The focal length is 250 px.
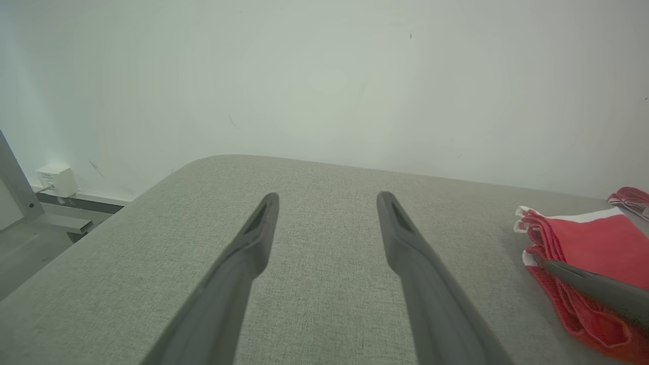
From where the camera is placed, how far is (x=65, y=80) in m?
0.609

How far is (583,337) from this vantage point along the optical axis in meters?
0.191

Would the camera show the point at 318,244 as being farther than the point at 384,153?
No

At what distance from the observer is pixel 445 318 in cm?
6.1

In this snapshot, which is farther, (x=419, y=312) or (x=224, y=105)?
(x=224, y=105)

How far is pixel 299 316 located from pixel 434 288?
168mm

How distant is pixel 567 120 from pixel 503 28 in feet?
0.903

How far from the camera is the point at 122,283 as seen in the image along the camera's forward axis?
22.2 cm

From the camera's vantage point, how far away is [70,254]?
0.844 ft

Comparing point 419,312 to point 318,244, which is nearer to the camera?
point 419,312

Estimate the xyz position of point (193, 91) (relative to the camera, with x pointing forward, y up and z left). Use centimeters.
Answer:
(60.1, 25.3, 32.6)

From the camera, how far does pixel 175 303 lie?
0.208 m

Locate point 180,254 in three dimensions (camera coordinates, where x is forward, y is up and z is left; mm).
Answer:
(255, -65, 152)

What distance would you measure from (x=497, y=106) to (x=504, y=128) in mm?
60

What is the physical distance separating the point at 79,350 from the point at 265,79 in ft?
1.845

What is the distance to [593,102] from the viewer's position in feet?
1.738

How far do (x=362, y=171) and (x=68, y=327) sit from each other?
41.5 cm

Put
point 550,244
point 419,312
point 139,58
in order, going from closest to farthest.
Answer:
point 419,312, point 550,244, point 139,58

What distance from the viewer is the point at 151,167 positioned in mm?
706

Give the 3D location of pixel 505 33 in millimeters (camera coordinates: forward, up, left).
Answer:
(492, 333, -378)

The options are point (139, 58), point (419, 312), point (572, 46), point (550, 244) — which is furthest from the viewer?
point (139, 58)

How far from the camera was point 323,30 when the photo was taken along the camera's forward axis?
522 mm

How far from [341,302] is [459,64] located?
0.563 metres
